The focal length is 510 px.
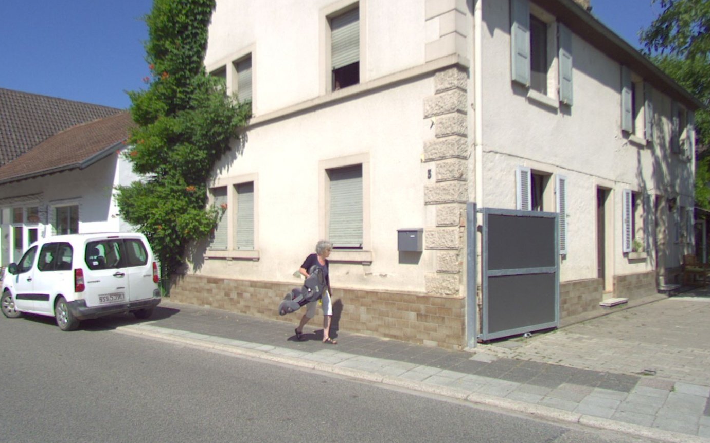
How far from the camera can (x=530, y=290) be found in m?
7.96

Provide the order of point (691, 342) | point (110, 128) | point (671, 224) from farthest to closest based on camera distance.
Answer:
point (110, 128), point (671, 224), point (691, 342)

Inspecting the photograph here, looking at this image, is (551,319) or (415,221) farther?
(551,319)

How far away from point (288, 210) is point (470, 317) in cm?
410

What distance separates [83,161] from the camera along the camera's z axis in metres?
14.8

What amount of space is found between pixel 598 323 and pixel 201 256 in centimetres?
830

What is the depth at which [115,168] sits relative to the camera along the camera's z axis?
15.5m

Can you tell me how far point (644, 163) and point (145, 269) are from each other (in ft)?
39.8

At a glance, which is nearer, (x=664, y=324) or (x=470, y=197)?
(x=470, y=197)

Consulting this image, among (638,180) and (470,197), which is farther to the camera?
(638,180)

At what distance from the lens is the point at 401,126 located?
7928mm

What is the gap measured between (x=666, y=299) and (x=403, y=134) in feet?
29.3

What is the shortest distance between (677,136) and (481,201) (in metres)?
11.3

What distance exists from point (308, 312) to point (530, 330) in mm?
3316

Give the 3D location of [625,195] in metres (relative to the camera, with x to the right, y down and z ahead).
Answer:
(6.13, -0.56, 12.37)

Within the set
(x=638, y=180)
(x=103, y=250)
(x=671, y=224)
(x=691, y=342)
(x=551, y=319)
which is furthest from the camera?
(x=671, y=224)

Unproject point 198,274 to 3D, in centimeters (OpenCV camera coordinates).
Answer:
(-374, 123, 1193)

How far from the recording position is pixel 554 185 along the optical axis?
959 centimetres

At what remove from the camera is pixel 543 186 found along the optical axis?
31.9 ft

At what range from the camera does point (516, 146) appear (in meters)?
8.52

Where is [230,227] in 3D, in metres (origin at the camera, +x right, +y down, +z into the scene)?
(-2.74, 0.13, 11.03)

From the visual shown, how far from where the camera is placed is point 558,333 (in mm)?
8190

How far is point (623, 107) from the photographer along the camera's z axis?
12.4 metres
